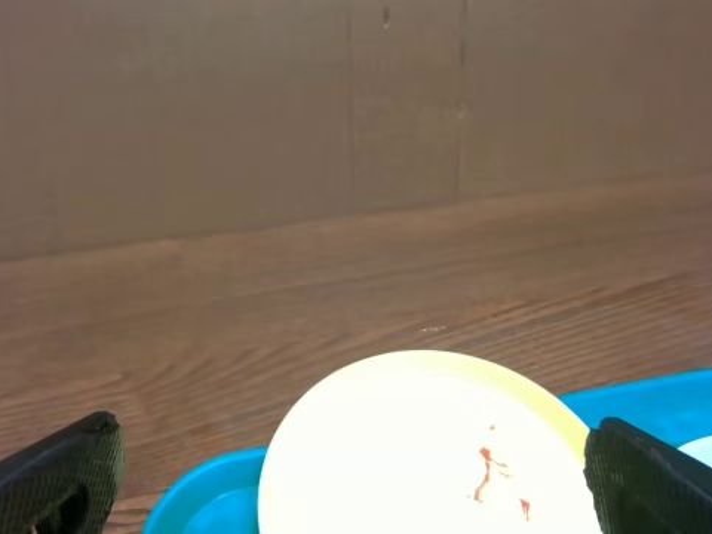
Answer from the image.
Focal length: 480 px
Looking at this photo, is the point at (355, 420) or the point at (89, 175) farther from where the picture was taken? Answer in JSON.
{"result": "point at (89, 175)"}

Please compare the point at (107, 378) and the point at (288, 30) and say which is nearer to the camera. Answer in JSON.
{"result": "point at (107, 378)"}

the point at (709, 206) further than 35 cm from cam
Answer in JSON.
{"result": true}

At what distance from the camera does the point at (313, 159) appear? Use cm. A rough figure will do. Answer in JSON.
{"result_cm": 60}

